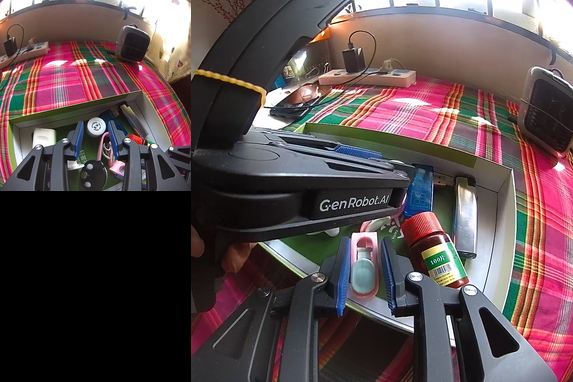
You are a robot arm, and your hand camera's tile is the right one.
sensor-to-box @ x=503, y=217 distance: 5.1 inches
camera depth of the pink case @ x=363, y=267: 4.1 inches
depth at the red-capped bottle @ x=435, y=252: 4.0 inches
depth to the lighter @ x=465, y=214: 5.5 inches
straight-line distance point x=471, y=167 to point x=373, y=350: 6.8 inches
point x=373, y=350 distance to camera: 3.5 inches
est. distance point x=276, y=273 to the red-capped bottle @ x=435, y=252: 5.1 inches
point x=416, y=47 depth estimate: 15.3 inches
